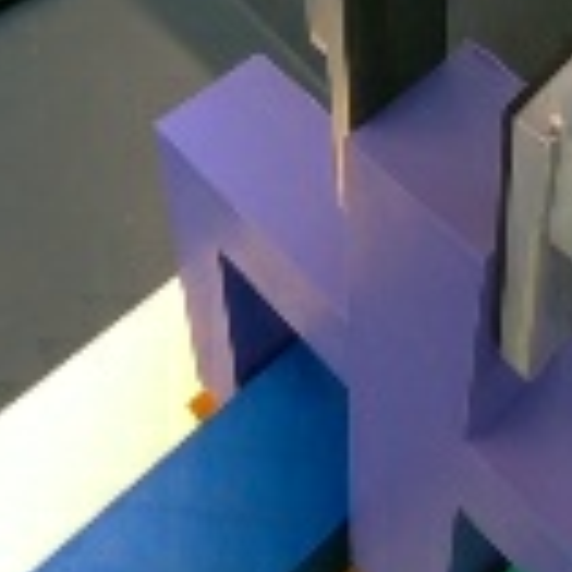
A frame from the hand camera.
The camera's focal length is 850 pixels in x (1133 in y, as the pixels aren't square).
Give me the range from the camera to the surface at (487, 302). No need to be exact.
13cm
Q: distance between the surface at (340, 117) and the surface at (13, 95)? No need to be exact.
32cm
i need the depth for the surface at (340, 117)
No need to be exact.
15cm
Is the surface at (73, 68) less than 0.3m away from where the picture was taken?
nope
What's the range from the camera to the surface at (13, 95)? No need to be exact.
44cm
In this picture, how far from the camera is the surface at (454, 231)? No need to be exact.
13cm
